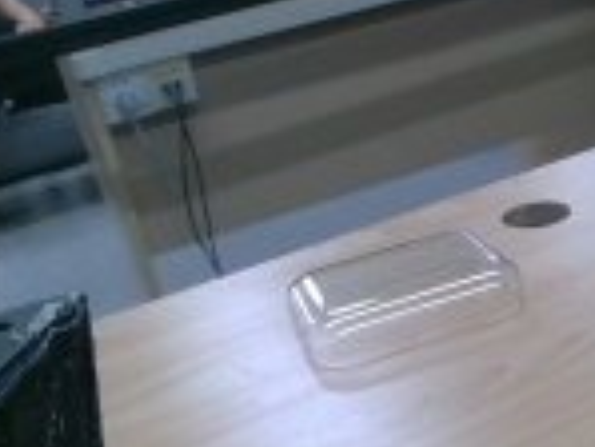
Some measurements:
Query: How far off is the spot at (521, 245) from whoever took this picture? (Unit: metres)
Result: Around 0.58 m
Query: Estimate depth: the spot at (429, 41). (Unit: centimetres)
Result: Around 169 cm
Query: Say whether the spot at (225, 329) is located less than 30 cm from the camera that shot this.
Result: No
